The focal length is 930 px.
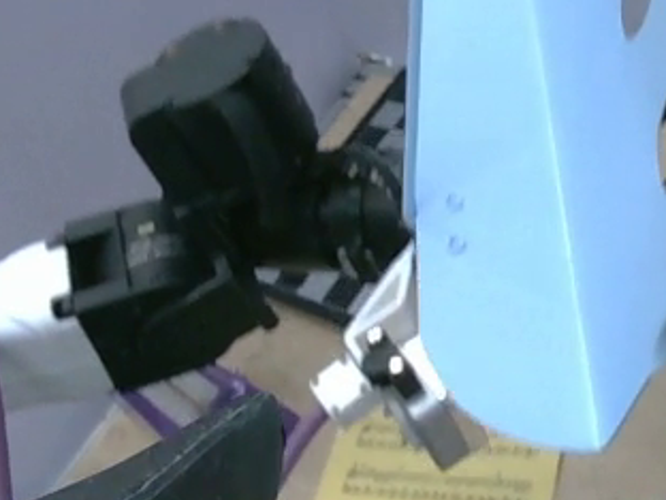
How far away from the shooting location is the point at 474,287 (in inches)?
8.36

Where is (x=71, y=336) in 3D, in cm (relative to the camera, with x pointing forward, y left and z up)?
(44.3, 11.4, -3.9)

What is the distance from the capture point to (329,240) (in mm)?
432

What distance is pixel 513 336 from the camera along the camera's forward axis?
0.203m

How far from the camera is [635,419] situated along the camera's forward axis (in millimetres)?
680

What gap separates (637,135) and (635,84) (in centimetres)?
1.2

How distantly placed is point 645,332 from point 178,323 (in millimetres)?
305

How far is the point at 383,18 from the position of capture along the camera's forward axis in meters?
1.105

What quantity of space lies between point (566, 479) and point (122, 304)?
0.386m

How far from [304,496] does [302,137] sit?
453 millimetres

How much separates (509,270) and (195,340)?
26.0cm

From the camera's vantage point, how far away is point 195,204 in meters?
0.431

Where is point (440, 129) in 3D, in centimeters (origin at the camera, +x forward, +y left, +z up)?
(24.5, -2.9, 3.2)

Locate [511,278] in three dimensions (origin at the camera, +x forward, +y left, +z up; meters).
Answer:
(0.213, -0.042, -0.007)

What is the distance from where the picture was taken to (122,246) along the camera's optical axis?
45.2 centimetres

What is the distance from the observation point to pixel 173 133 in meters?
0.408

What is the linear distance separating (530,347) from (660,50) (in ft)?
0.229

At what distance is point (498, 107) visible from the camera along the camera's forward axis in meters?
0.249
